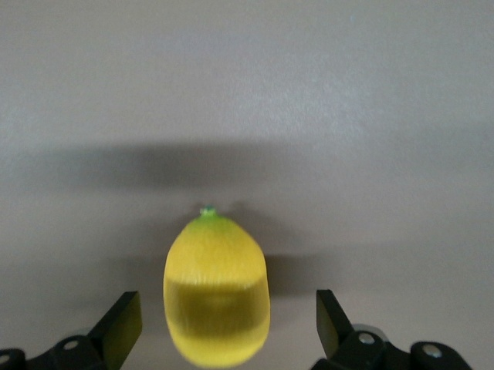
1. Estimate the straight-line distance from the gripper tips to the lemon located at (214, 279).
21 mm in a straight line.
